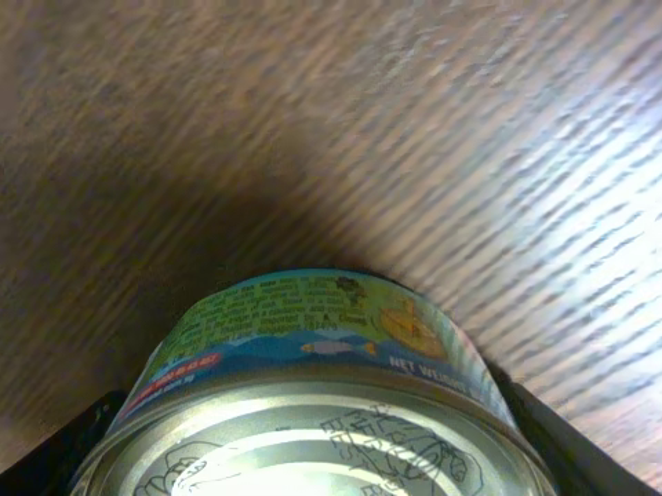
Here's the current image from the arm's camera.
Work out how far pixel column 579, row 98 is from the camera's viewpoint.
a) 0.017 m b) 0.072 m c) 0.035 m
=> b
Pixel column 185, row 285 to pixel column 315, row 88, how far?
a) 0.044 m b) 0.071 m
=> a
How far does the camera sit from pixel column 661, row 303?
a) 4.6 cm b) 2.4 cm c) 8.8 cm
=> c
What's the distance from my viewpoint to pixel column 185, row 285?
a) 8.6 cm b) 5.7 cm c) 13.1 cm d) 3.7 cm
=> a
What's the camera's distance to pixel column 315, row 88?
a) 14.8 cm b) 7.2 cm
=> b
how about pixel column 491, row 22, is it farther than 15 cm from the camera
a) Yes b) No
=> b
